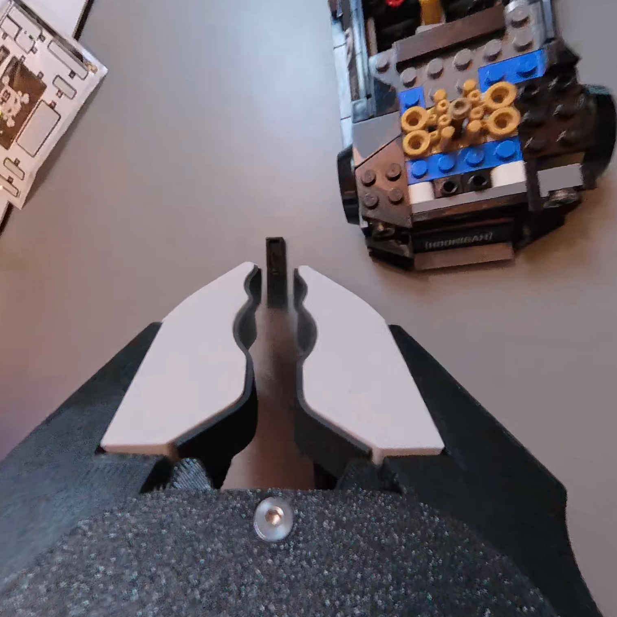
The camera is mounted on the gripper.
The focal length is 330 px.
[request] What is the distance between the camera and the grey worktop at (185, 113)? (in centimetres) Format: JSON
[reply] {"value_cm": 16.3}
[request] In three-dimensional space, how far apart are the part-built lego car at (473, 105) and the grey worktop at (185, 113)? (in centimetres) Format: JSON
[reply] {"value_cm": 13.8}
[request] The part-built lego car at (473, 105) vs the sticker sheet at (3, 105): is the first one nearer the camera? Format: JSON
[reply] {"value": true}
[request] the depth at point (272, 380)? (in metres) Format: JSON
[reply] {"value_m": 0.152}
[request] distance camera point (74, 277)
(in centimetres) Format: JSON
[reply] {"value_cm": 18.5}
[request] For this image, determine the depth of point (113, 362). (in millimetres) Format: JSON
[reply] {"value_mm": 77}
